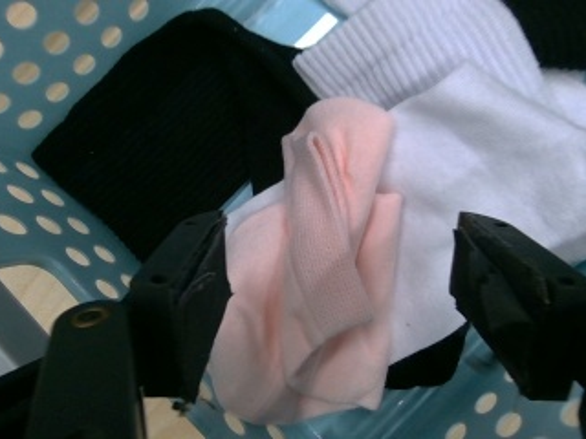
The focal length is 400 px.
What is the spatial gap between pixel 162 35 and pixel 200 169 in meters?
0.055

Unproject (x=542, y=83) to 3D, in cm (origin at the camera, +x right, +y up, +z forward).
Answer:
(8.9, 4.9, 13.8)

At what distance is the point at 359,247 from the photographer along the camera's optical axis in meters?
0.136

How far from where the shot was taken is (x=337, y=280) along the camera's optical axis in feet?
0.411

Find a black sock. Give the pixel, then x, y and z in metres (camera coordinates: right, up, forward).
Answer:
[165, 128], at (-0.052, 0.037, 0.165)

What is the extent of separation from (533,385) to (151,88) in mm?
163

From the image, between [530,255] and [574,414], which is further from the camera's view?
[574,414]

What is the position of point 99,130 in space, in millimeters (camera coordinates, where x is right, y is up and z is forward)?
(-79, 36, 165)

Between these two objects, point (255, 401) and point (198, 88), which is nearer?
point (255, 401)

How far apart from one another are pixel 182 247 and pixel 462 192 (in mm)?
100

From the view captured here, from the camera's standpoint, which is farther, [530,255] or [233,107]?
[233,107]

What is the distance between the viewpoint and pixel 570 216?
131mm

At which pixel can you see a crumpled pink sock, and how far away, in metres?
(330,275), 0.126 metres

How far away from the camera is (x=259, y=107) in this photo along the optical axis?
15.5cm

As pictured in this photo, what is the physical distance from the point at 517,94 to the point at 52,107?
170 millimetres

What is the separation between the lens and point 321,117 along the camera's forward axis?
13.5 cm

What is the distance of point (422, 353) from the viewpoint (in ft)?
0.481

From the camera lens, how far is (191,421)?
11.8cm

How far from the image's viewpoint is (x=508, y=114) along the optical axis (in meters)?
0.123
